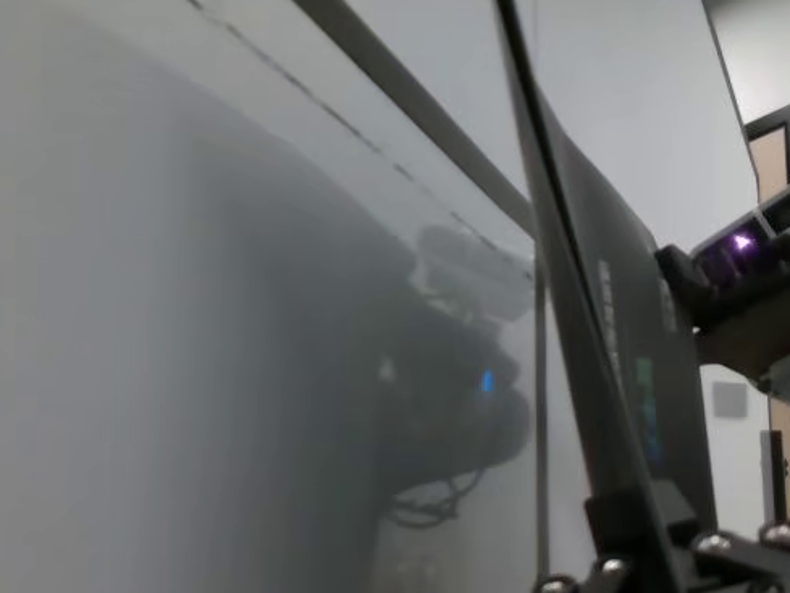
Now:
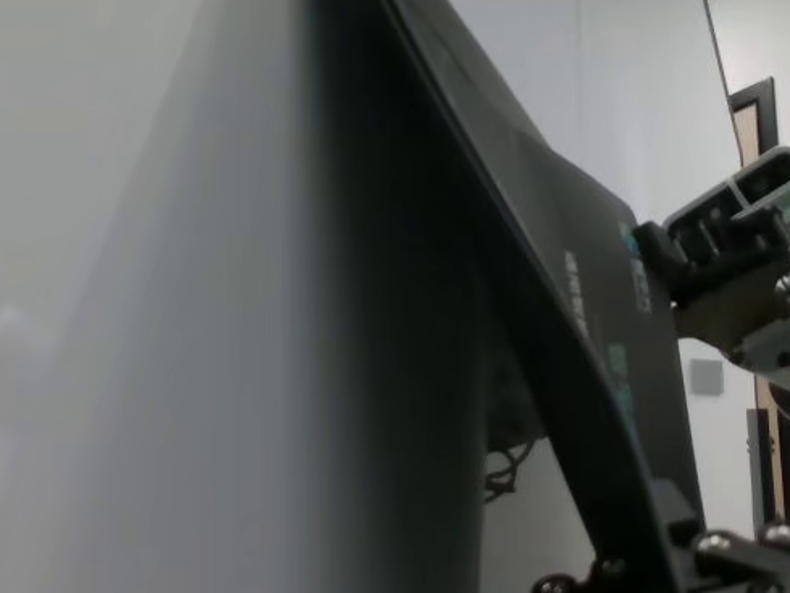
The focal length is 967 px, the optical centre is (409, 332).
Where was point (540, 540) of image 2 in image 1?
[468, 536]
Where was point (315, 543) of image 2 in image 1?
[191, 513]
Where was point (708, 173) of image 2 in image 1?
[708, 197]
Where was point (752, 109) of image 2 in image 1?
[779, 132]
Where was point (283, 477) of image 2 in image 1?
[155, 450]
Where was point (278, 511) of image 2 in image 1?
[149, 480]
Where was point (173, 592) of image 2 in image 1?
[27, 542]
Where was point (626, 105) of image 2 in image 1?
[595, 127]
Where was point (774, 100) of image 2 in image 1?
out of view
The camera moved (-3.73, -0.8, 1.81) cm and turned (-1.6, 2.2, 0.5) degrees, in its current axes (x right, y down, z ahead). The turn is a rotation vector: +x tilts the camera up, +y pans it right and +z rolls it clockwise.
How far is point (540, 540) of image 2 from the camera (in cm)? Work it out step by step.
Match in image 1: (468, 536)
Lens distortion: small
Without the rotation = (468, 536) rotated by (1.6, -2.2, -0.5) degrees = (432, 507)
Parallax in x = 432 - 540 = -108 px
Pixels from centre = 432 - 409 = 23 px
Depth = (focal length × move right - pixels from centre × move ahead) / parallax = (967 × (-3.73) - 23 × 1.81) / (-108) = (-3606.91 - 41.63) / (-108) = -3648.54 / (-108) = 33.8 cm
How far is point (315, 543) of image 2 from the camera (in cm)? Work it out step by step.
Match in image 1: (191, 513)
Lens distortion: small
Without the rotation = (191, 513) rotated by (1.6, -2.2, -0.5) degrees = (154, 489)
Parallax in x = 154 - 315 = -161 px
Pixels from centre = 154 - 409 = -255 px
Depth = (focal length × move right - pixels from centre × move ahead) / parallax = (967 × (-3.73) - (-255) × 1.81) / (-161) = (-3606.91 - (-461.55)) / (-161) = -3145.36 / (-161) = 19.5 cm
